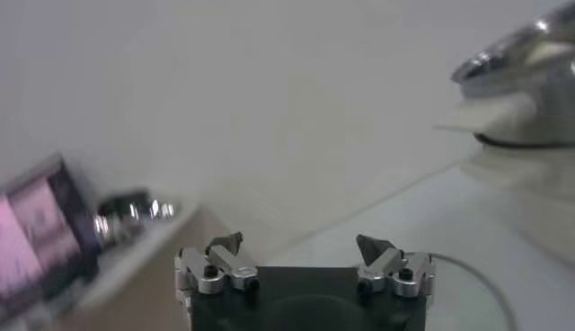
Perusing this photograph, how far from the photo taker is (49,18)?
648 mm

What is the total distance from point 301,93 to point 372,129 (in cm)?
17.1

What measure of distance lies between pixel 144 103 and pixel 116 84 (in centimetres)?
7.6

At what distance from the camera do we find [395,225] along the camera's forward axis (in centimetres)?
54.4

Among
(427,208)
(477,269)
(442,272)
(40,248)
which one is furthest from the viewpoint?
(40,248)

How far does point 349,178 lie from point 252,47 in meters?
0.354

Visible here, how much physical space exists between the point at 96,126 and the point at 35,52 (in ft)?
0.680

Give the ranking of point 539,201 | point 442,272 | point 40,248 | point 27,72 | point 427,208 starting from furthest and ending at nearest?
point 40,248, point 27,72, point 427,208, point 442,272, point 539,201

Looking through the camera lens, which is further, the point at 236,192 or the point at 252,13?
the point at 236,192

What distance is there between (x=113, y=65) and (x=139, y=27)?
0.105m

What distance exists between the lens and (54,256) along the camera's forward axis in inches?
29.25

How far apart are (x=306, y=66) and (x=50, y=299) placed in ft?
1.992

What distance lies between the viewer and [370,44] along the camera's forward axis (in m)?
0.607

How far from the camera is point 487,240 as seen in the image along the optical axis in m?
0.391

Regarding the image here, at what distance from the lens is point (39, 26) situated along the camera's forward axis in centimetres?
65.4

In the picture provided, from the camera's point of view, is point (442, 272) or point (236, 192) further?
point (236, 192)

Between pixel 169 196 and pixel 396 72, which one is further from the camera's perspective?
pixel 169 196

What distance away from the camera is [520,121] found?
0.776 feet

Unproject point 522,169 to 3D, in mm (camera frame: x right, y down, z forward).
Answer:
(203, 2, 254)

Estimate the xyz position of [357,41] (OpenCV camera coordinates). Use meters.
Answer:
(0.141, -0.257, 0.607)

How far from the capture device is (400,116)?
0.630 metres

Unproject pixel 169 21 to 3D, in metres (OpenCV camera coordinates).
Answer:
(-0.257, -0.312, 0.629)

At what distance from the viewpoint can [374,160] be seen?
2.143 feet
